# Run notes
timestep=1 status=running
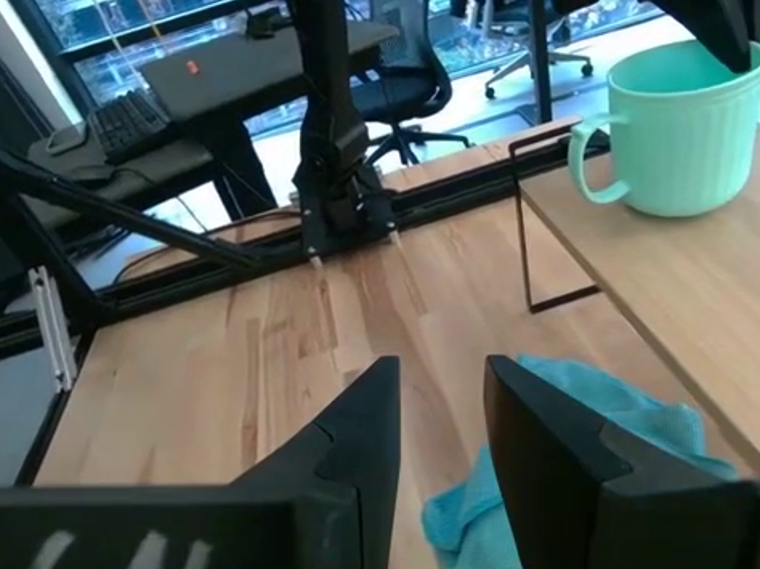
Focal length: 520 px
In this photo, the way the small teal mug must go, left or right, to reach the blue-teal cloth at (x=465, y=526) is left.
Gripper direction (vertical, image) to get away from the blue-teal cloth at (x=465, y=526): up.
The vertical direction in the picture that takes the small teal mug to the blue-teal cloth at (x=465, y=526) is down.
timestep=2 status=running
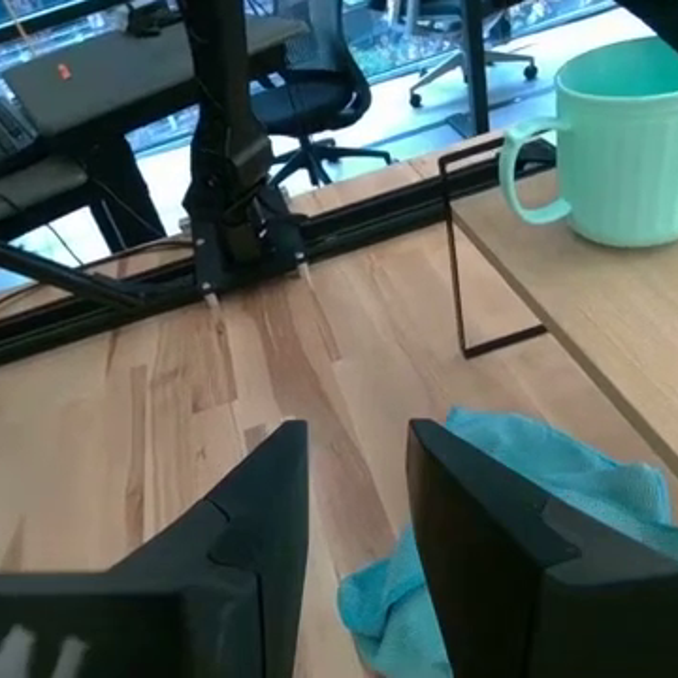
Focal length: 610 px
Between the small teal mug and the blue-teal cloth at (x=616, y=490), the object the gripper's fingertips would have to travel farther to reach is the blue-teal cloth.
